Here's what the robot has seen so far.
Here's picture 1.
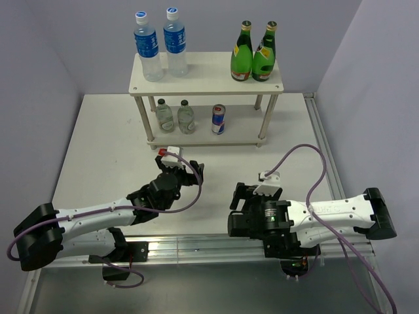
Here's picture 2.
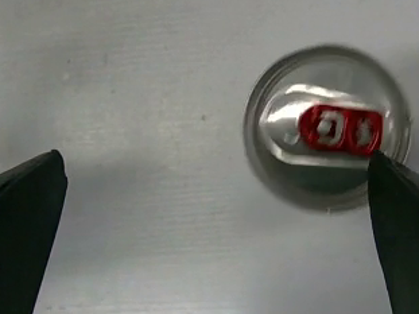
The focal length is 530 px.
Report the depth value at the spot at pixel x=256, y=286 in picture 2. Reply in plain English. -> It's about 29.3 centimeters away.
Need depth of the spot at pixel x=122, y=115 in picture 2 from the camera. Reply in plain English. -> Roughly 32.1 centimeters.
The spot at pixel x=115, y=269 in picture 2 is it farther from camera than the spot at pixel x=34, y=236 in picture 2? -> yes
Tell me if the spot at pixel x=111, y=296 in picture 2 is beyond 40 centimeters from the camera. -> no
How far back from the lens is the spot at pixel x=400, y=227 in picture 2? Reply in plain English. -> Around 11.8 centimeters.
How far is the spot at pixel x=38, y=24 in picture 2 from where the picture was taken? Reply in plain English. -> 34.2 centimeters, roughly.
